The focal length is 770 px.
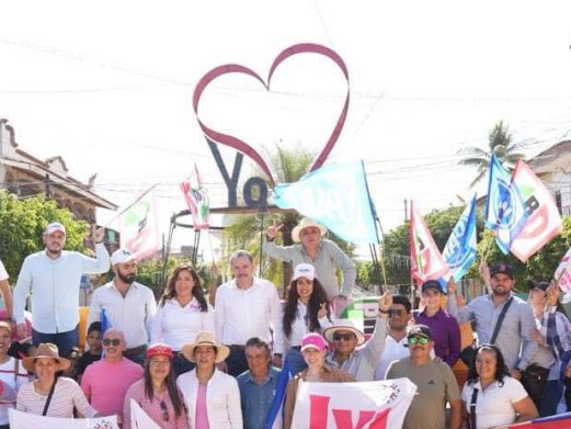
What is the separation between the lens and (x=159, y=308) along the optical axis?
22.0 ft

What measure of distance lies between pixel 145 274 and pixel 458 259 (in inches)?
1288

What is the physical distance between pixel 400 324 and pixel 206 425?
1944 millimetres

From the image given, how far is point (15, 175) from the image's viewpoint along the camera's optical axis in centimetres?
4203

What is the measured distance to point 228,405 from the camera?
19.2 ft

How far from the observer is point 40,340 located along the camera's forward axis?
717 centimetres

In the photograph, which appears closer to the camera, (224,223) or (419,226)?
(419,226)

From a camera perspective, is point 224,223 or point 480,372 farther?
point 224,223

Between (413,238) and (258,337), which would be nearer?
(258,337)

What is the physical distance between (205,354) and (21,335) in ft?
7.74

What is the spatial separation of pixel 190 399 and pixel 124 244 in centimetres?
422

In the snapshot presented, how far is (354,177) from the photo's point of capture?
8.55 metres

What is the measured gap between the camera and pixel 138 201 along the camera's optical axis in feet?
33.7

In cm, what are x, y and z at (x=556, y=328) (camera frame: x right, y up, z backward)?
(238, -102, -705)

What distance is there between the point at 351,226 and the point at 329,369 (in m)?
2.53

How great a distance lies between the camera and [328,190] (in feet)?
28.1

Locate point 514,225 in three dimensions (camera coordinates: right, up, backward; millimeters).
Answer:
(2632, -142, -9276)

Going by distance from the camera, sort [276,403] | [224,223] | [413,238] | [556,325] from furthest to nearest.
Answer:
[224,223]
[413,238]
[556,325]
[276,403]

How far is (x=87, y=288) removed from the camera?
83.3 feet

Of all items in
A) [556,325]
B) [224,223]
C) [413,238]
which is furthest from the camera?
[224,223]

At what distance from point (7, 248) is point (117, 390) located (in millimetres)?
20744

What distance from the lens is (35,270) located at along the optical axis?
23.4 feet

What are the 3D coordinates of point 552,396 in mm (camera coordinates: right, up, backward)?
(2265, -1557, -6743)
